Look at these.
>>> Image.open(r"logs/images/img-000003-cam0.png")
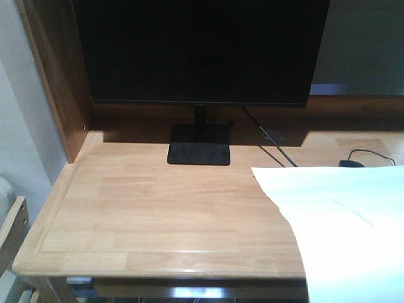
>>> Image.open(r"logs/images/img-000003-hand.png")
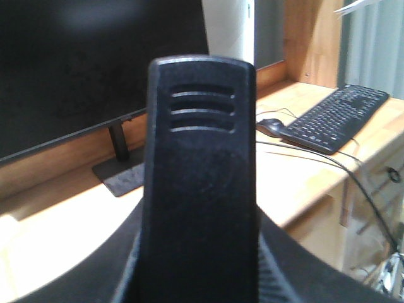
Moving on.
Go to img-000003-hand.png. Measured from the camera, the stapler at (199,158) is 8.9 cm away.
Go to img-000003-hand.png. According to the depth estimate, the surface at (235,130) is 9.3 cm from the camera.
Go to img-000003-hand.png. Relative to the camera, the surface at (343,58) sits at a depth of 143.9 cm.
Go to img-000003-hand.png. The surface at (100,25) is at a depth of 61.5 cm.
